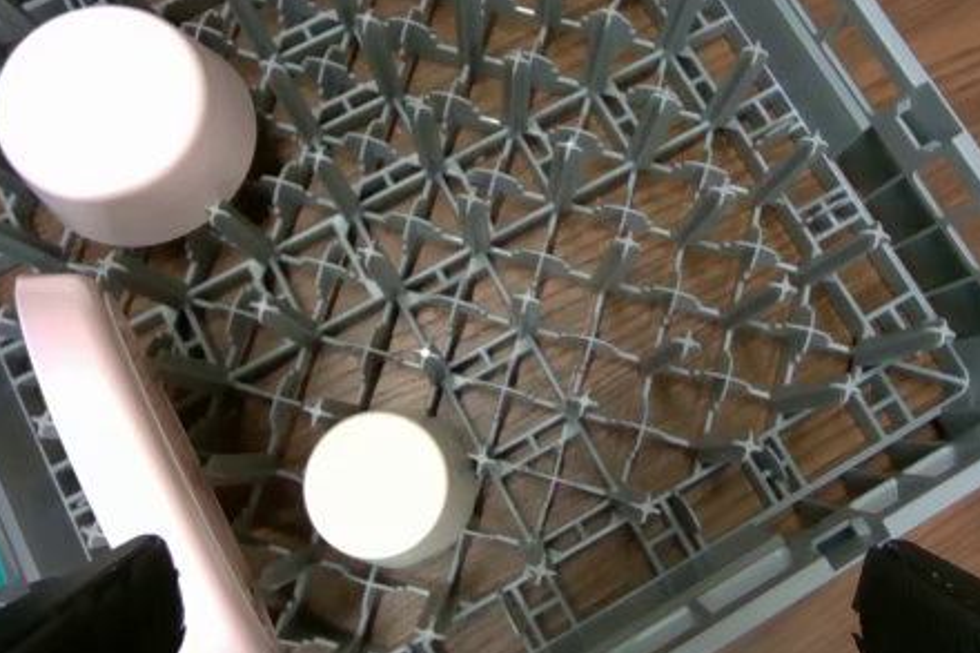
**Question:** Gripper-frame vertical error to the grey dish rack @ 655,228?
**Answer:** 5.2 cm down.

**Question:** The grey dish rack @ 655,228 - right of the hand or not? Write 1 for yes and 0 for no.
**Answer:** 1

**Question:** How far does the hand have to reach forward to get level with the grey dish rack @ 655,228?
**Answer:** 32.0 cm.

